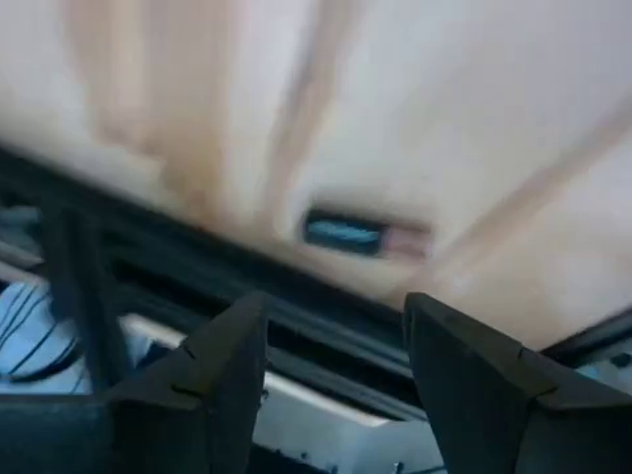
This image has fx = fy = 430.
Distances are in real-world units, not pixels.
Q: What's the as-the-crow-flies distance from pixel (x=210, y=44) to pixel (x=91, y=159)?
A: The distance is about 10.6 centimetres.
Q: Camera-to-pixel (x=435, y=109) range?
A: I'd estimate 13.0 centimetres.
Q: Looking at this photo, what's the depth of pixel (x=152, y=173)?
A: It's 19.7 centimetres away.
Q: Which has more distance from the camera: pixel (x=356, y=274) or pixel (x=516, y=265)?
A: Pixel (x=356, y=274), by depth.
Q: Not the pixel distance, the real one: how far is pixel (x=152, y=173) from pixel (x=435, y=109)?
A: It's about 13.2 centimetres.
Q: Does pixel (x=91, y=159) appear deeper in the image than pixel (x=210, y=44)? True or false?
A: true
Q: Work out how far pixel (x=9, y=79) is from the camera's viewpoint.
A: It's 17.5 centimetres away.
